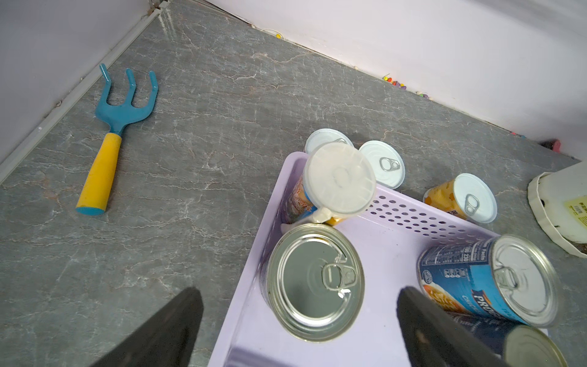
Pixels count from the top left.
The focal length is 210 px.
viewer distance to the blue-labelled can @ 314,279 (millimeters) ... 163
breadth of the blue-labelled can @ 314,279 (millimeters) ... 78
